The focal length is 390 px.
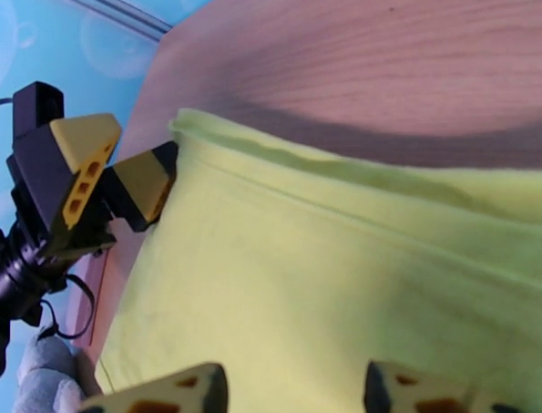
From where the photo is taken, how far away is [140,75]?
65.6 cm

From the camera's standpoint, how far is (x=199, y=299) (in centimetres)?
24.0

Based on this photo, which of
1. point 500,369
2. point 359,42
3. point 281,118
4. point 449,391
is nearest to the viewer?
point 449,391

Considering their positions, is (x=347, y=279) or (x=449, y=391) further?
(x=347, y=279)

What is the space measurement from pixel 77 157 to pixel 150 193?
0.117 m

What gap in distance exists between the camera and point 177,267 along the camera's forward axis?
0.269 m

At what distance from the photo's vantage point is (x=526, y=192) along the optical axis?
112mm

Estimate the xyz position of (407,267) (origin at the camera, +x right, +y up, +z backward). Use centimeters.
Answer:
(5.4, -2.5, -14.5)

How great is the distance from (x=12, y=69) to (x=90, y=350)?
473mm

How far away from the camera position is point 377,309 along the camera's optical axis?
151 mm

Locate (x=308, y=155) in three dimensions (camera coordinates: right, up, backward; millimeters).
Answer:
(20, 27, -202)

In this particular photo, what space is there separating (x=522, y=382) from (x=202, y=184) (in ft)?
0.754

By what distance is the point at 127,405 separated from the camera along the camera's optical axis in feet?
0.221

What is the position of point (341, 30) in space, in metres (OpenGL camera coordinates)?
(0.044, 0.112, -0.224)

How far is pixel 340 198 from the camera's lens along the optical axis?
0.178 m

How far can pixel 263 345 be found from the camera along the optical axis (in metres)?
0.190

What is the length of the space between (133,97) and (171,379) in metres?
0.665

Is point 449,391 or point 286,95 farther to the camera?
point 286,95

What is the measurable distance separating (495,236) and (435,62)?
0.091 meters

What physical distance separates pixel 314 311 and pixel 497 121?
0.381 feet

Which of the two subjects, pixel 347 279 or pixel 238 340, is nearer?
pixel 347 279

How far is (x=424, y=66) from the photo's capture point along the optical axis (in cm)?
16.7

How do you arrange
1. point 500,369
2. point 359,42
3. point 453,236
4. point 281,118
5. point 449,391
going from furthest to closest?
point 281,118
point 359,42
point 453,236
point 500,369
point 449,391
